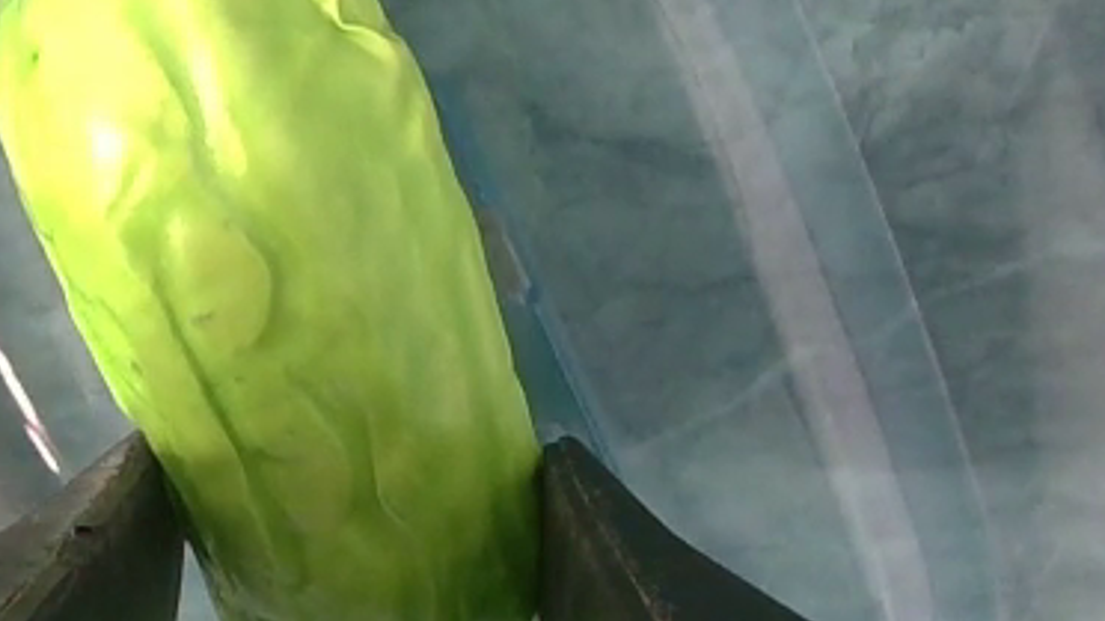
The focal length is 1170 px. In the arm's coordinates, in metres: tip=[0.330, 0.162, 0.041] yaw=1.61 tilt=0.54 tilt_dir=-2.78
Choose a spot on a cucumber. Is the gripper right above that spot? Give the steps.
Cucumber: at (274, 411)
Spot straight below the gripper: (358, 462)
Error right in the image ≈ -0.001 m
Error up in the image ≈ 0.020 m
Image right, in the arm's axes = (cos(yaw), sin(yaw)) = (cos(1.61), sin(1.61)) = (-0.039, 0.999)
Image up, in the arm's axes = (-sin(yaw), cos(yaw)) = (-0.999, -0.039)
Move = error right × image right + error up × image up = -0.001 × (-0.039, 0.999) + 0.020 × (-0.999, -0.039) = (-0.020, -0.002) m
Goal = tip + move = (0.330, 0.162) + (-0.020, -0.002) = (0.310, 0.160) m
Distance to move = √((-0.020)² + (-0.002)²) = 0.02010 m
Lined up (within 0.02 m)? 0.02010 ≥ 0.02, so no
